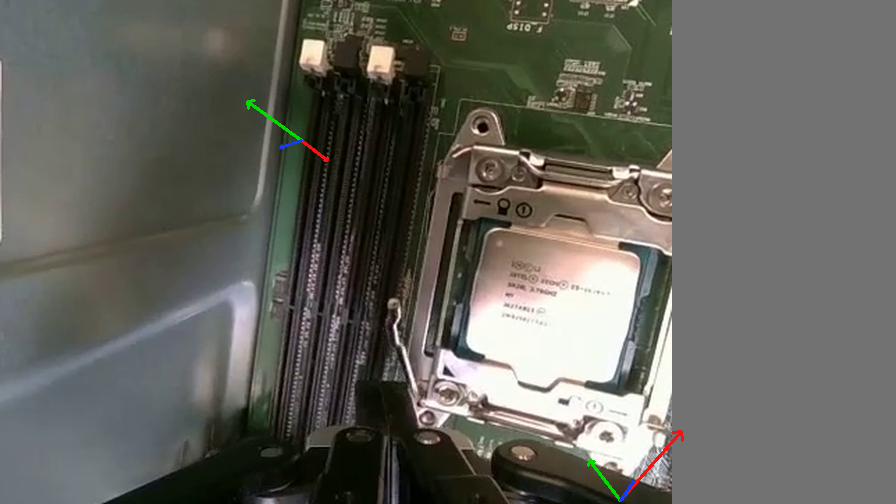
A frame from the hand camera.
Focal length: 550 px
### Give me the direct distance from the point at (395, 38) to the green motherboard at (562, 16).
~4.8 cm.

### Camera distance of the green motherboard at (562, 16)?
~14.9 cm.

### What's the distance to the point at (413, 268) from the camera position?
~17.2 cm.

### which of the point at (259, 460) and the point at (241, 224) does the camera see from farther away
The point at (241, 224).

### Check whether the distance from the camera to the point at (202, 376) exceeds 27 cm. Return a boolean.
False

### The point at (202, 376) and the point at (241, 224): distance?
~5.0 cm.

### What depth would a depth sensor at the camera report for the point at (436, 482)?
~9.7 cm.

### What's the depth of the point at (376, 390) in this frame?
~14.8 cm.

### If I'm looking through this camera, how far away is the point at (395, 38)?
~16.4 cm.

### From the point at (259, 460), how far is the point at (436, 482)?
~3.2 cm.

